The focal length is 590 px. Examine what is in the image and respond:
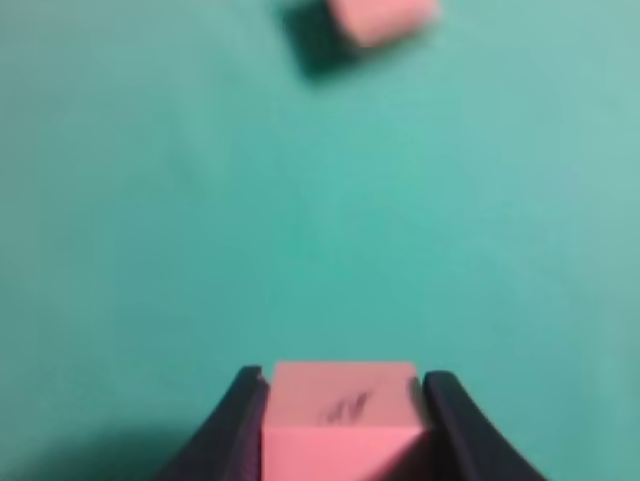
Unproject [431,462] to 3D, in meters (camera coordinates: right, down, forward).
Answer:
(0.018, 0.035, 0.095)

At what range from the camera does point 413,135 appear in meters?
0.221

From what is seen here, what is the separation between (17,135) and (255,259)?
99mm

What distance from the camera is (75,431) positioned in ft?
0.771

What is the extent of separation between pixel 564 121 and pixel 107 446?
21.3cm

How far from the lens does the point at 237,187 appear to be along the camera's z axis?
22.5 cm

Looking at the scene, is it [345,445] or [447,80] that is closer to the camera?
[345,445]

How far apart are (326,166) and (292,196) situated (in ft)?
0.056

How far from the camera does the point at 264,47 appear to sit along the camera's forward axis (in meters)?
0.220

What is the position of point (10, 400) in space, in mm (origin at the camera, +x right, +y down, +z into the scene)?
(-118, 61, 234)

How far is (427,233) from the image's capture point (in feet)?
0.734

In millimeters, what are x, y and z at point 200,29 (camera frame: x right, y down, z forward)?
(-44, -77, 220)

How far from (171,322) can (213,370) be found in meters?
0.024

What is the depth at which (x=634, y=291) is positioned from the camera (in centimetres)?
22.2

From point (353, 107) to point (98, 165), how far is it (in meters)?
0.098

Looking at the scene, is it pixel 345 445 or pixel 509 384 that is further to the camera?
pixel 509 384

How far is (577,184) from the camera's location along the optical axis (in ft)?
0.720

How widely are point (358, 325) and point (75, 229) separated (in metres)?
0.112

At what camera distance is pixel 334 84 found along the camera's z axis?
0.220 meters

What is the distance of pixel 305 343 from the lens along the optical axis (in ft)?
0.751
